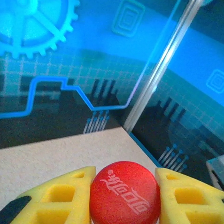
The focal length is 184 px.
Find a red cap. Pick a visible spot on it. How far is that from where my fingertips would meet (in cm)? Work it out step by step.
Where the fingertips would meet: pixel (124, 178), depth ≈ 9.3 cm
Red cap: pixel (123, 195), depth ≈ 7.2 cm
Ahead = object depth - fingertip depth = 7.2 - 9.3 = -2.1 cm
Right of the fingertips ≈ -0.1 cm
Down from the fingertips ≈ -0.1 cm
Total distance = √(ahead² + right² + down²) = √((-2.1)² + (-0.1)² + (-0.1)²) = 2.1 cm
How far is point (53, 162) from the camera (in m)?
0.678
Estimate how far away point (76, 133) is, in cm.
83.5
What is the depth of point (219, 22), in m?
0.681
